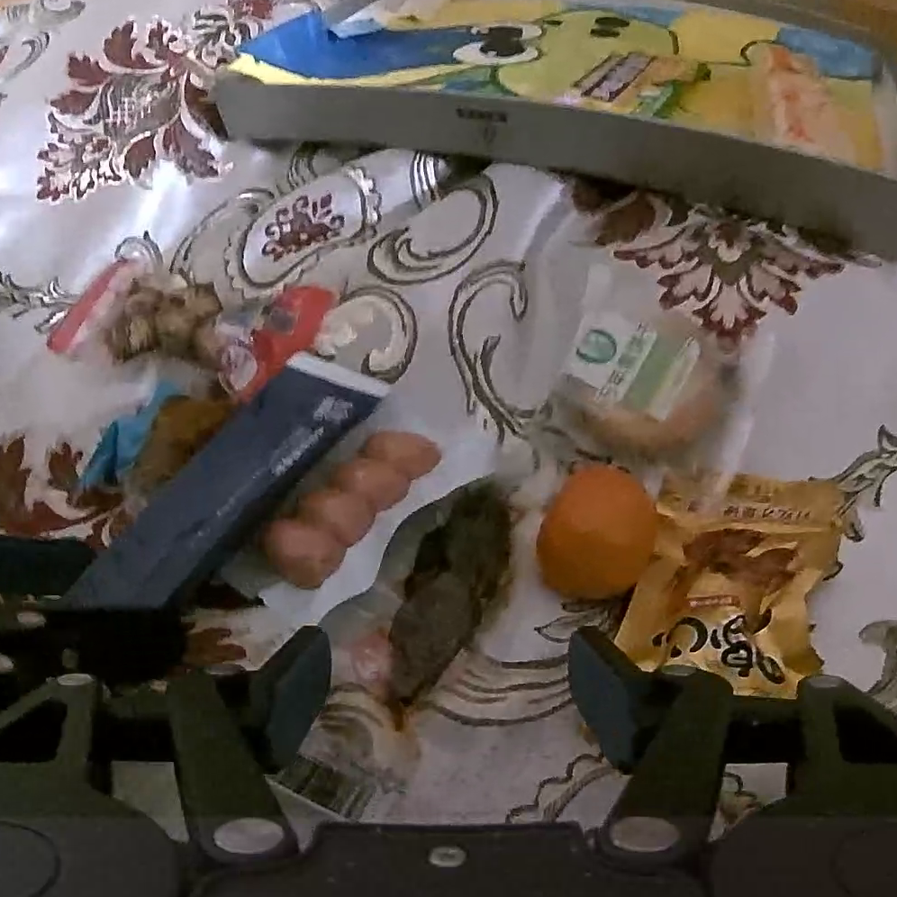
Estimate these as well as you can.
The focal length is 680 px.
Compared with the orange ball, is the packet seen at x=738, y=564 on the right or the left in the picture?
right
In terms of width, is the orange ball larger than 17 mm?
Yes
